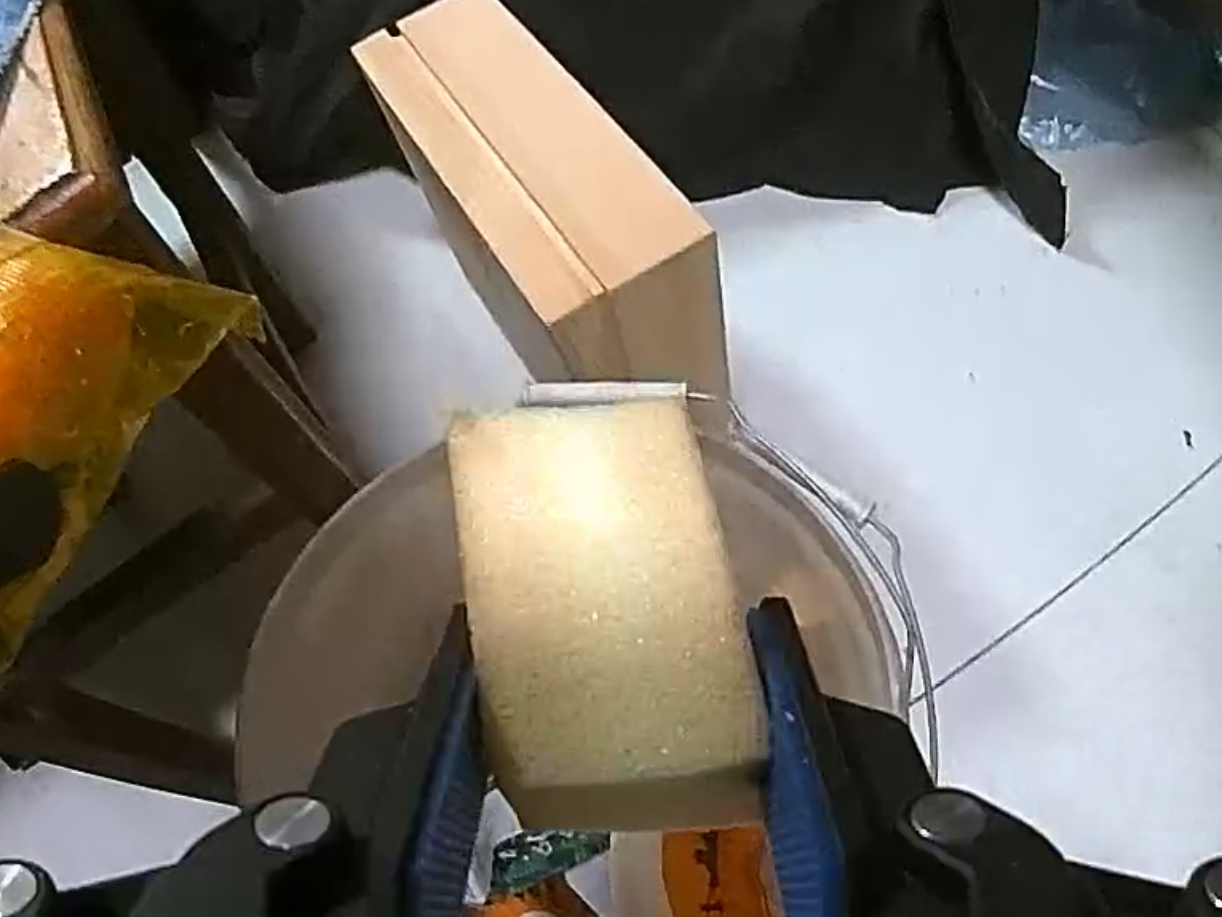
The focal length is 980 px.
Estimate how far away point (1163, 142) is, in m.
0.711
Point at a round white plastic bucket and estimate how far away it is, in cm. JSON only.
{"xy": [353, 627], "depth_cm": 39.5}
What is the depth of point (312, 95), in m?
0.732
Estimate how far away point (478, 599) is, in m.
0.109
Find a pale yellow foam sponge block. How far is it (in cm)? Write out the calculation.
Position in the image: (611, 627)
Edges: (472, 638), (736, 600)
Span in the image = sqrt((736 - 472)^2 + (638 - 600)^2) = 267 px
True span: about 3.0 cm
Distance = focal length * true span / span in the image = 980 * 3.0 / 267 = 11.0 cm
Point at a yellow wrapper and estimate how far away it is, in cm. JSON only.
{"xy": [16, 345], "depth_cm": 12.8}
